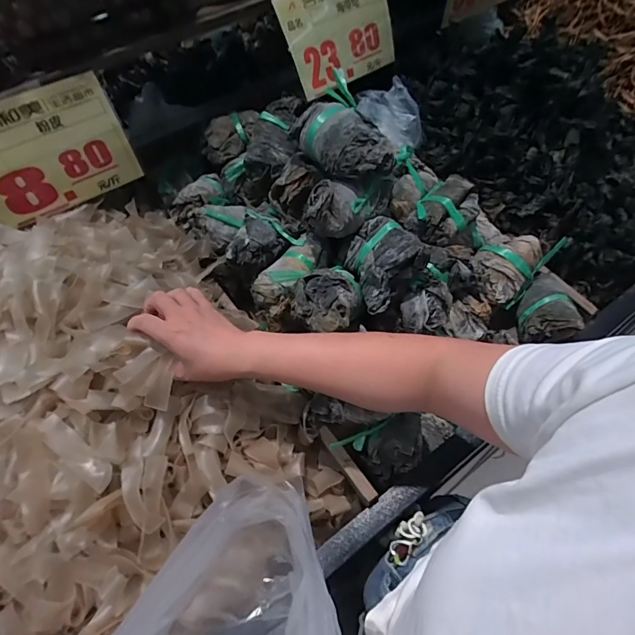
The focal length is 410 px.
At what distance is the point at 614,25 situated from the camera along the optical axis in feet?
2.390

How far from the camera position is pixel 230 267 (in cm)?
60.1

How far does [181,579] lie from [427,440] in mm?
372

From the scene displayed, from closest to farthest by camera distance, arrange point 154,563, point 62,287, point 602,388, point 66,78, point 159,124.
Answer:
point 602,388, point 154,563, point 62,287, point 66,78, point 159,124

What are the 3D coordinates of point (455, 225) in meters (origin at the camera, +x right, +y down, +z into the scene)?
(0.181, -0.120, 0.543)

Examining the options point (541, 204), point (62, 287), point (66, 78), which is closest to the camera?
point (62, 287)

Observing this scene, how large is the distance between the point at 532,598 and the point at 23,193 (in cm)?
67.4

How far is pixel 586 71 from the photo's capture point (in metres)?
0.597

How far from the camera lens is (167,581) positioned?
11.24 inches

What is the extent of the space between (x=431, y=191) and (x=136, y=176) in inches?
17.11

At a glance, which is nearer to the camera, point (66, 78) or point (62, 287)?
point (62, 287)

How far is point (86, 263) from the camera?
1.604 ft

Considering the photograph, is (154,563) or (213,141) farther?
(213,141)

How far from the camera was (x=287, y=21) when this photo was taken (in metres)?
0.598

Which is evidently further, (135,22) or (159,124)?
(159,124)

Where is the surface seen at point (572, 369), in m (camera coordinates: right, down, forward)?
(0.150, 0.030, 0.244)

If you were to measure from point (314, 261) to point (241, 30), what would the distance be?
71.1 cm

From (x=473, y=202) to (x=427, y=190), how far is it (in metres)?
0.083

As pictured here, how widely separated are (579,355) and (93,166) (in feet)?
2.032

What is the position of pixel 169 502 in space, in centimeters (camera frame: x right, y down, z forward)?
(-16.0, 20.0, 44.9)

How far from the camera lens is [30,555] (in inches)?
15.60

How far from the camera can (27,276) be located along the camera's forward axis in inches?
17.70

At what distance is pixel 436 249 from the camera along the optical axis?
53.2cm
